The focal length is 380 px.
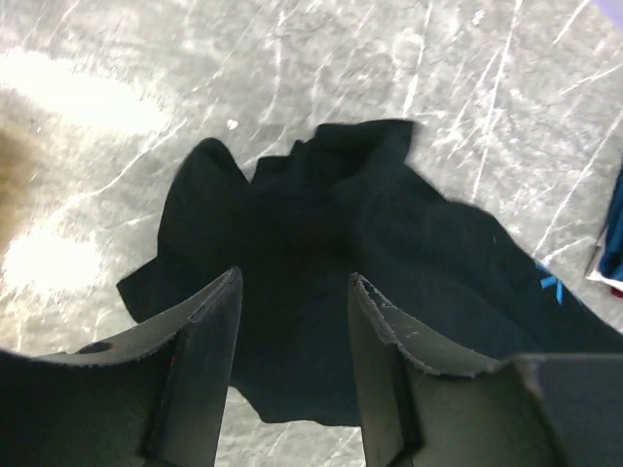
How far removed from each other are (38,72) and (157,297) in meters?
0.17

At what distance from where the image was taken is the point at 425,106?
0.35 m

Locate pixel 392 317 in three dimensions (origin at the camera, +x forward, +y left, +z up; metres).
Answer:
(0.098, -0.021, -0.021)

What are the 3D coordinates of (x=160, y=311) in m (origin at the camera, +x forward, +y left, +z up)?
(0.286, 0.113, -0.057)

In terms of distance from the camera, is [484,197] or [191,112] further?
[484,197]

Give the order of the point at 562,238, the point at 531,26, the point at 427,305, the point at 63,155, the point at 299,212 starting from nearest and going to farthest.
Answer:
the point at 63,155
the point at 299,212
the point at 427,305
the point at 531,26
the point at 562,238

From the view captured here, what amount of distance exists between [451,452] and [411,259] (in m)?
0.30

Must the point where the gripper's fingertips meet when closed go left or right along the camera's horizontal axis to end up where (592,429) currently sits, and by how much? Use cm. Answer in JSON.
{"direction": "right", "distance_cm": 2.8}

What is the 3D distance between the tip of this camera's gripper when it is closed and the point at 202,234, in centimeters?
16.1

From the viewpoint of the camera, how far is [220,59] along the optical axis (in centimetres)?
27.5

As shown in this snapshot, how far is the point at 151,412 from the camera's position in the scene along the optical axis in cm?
6.7

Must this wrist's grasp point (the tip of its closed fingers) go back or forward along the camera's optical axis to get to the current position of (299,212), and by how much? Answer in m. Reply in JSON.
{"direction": "forward", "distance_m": 0.159}

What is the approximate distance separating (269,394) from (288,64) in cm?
26.5

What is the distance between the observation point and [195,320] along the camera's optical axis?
0.304ft

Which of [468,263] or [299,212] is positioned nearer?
[299,212]

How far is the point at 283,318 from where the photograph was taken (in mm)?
308

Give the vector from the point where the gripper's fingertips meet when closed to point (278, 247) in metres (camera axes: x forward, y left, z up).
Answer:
(0.160, 0.019, 0.008)

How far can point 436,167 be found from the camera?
37.0 centimetres

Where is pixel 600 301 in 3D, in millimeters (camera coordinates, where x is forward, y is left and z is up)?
(528, -407, -91)

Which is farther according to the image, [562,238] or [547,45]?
[562,238]

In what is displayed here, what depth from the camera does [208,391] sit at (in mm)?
102

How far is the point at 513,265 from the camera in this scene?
1.260 ft

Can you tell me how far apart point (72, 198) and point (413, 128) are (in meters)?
0.28

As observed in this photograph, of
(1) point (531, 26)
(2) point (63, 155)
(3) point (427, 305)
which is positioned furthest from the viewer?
(1) point (531, 26)

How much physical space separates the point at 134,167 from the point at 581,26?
18.49 inches

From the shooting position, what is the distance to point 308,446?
1.263 ft

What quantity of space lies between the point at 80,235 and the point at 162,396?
0.24m
